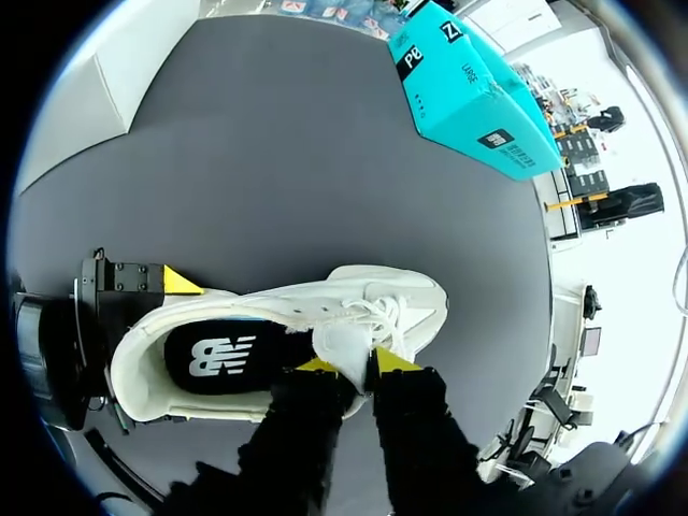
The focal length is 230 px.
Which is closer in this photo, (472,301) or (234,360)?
(234,360)

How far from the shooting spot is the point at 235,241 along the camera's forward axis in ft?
0.597

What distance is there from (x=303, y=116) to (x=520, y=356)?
0.659m

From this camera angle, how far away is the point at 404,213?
10.74 inches

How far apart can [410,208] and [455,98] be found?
174mm

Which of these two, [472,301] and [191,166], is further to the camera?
[472,301]

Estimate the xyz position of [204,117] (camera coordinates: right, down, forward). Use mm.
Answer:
(-170, -161, 164)

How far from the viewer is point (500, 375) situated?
378mm

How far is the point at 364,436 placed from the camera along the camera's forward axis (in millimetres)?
224

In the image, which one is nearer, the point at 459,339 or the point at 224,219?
the point at 224,219

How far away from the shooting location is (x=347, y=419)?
216mm

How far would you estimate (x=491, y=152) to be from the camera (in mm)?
339

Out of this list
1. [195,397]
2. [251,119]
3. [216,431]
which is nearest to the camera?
[195,397]

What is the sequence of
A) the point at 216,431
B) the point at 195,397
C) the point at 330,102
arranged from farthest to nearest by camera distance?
1. the point at 330,102
2. the point at 216,431
3. the point at 195,397

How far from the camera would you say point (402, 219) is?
27.1 cm

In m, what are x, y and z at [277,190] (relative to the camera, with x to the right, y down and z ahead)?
(-0.081, -0.072, 0.203)

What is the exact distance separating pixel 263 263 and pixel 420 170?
0.242 meters

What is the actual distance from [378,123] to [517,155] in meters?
0.304

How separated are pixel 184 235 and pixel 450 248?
327 mm

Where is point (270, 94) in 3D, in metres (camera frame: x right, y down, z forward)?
(-0.109, -0.206, 0.199)

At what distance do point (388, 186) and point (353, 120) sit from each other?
10.1 cm

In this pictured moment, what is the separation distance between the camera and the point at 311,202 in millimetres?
218

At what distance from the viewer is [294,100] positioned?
0.700 feet
